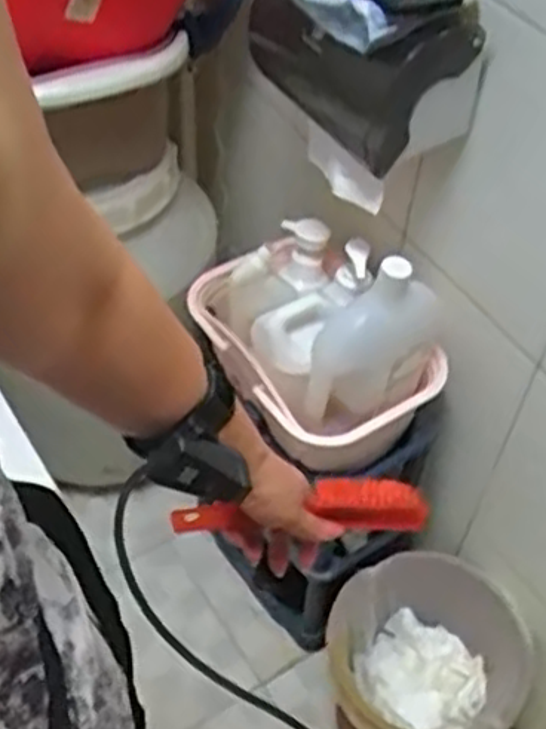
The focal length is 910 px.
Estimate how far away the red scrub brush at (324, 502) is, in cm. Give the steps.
Opposite edges: (173, 510), (428, 507)
True size parallel to the image plane ≈ 20.1 cm
Size in pixels = √((428 − 173)² + (510 − 507)²) = 255 px
Depth = focal length × true size / size in pixels = 910 × 20.1 / 255 = 71.7 cm
